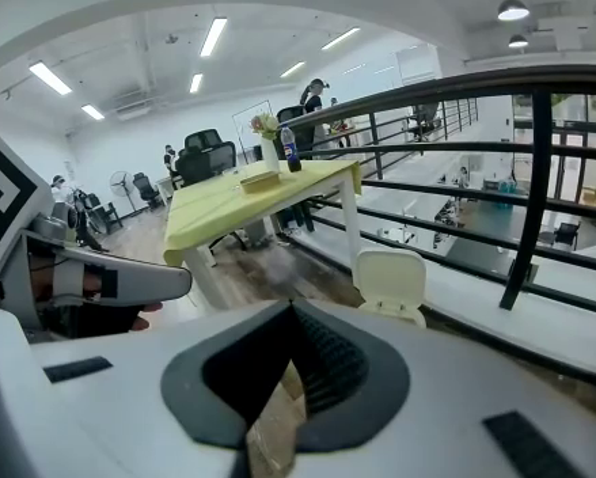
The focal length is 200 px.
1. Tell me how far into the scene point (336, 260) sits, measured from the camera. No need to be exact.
Around 1.40 m.
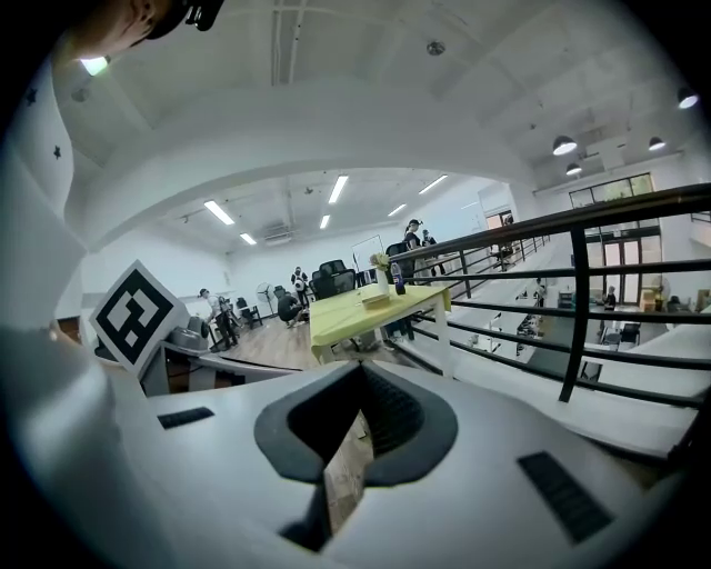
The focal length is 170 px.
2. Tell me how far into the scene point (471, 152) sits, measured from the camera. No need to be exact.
Around 2.17 m.
